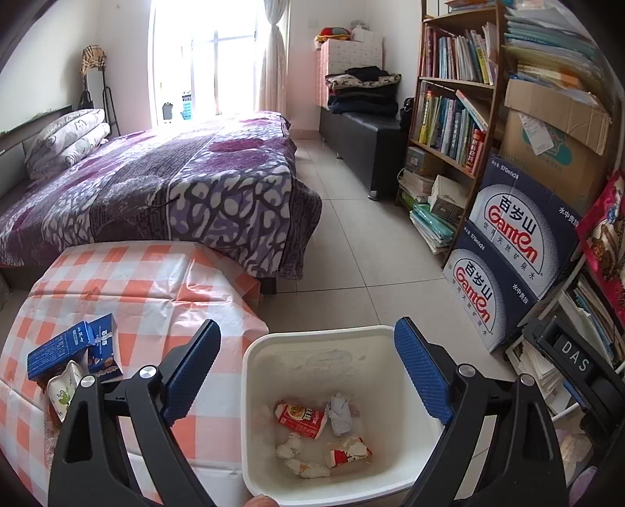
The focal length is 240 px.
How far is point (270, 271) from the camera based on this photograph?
0.522m

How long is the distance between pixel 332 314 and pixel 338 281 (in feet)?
0.431

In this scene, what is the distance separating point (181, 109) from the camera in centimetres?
201.8

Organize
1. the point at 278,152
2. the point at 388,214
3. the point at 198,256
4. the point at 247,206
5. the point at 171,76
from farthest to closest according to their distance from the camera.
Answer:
the point at 171,76
the point at 388,214
the point at 278,152
the point at 247,206
the point at 198,256

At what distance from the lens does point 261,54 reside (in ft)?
5.352

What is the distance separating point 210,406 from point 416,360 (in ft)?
0.794

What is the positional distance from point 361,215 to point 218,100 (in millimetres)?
2035

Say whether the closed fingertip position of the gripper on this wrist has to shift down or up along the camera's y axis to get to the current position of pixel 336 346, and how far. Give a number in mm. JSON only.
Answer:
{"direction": "down", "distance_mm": 90}

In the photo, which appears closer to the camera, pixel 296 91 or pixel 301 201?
pixel 301 201

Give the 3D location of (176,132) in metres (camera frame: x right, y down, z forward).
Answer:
(-0.735, -0.708, 1.066)

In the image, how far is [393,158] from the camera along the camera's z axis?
1.017m

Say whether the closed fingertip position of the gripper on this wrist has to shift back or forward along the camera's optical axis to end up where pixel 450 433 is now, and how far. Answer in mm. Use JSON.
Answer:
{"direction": "back", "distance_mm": 88}

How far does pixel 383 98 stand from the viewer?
1.378 meters

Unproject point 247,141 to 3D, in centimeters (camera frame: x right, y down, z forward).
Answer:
(-19.9, -38.6, 71.4)

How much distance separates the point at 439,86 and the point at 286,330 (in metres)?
1.080

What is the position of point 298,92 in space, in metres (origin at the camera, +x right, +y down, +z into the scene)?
(-0.096, -1.619, 1.946)

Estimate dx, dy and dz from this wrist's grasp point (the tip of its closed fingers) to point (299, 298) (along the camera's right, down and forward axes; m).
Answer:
(-0.024, 0.081, 0.564)

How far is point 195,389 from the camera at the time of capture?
7.6 centimetres

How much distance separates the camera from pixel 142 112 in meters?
1.746

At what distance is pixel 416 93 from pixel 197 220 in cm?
101.6

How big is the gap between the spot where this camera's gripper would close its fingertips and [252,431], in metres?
0.192

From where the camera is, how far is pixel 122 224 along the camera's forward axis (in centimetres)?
45.0

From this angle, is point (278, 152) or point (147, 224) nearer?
point (147, 224)

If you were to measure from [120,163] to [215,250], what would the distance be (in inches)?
24.80

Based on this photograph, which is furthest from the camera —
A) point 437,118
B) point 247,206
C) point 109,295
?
point 437,118

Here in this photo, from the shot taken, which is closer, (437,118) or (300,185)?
(300,185)

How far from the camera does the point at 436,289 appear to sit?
732 millimetres
